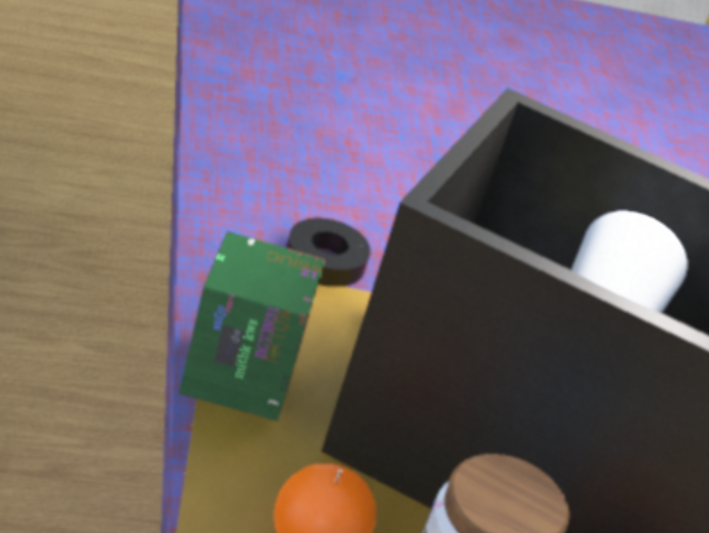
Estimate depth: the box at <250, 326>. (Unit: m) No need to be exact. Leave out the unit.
0.98
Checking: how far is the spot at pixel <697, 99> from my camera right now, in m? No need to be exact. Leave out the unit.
1.61
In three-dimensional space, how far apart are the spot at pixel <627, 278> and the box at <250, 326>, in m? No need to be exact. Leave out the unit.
0.26
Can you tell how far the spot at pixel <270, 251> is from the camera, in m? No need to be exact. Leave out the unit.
1.02
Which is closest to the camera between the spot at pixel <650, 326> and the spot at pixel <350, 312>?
spot at pixel <650, 326>
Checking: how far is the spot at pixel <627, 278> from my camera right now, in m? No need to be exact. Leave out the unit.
0.94
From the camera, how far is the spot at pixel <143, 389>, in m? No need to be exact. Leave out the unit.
2.09
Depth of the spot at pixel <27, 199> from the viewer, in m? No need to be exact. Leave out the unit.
2.38
